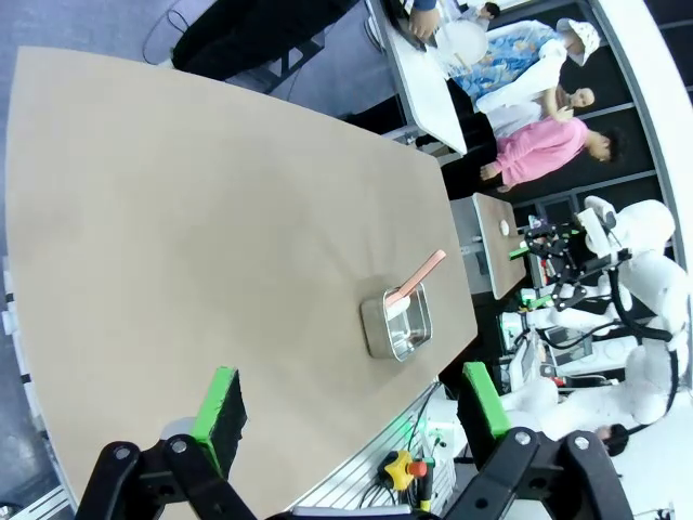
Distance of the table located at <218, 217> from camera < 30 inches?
yes

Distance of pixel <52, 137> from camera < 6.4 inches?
no

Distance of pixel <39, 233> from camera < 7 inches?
no

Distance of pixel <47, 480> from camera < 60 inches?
yes

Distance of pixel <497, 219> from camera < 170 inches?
yes

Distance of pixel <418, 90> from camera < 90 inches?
yes

